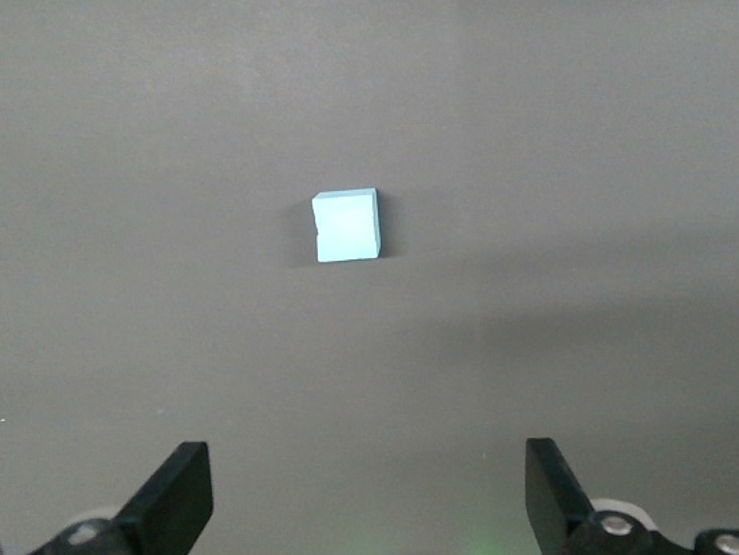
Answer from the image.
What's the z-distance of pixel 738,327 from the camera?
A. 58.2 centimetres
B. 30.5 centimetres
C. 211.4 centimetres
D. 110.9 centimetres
A
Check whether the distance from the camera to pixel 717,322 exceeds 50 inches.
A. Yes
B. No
B
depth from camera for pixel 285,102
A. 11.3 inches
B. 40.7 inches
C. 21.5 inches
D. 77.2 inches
C
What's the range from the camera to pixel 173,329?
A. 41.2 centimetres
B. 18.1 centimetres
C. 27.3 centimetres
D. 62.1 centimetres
D
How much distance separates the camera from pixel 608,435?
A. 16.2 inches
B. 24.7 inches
B
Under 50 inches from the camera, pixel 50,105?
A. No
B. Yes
B
